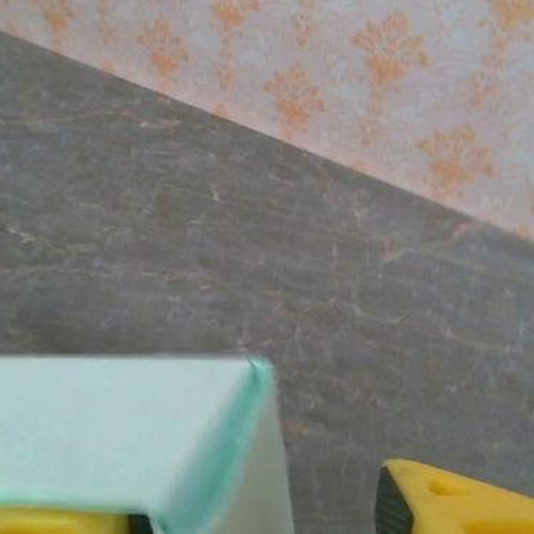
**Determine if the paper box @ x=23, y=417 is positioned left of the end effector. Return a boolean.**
true

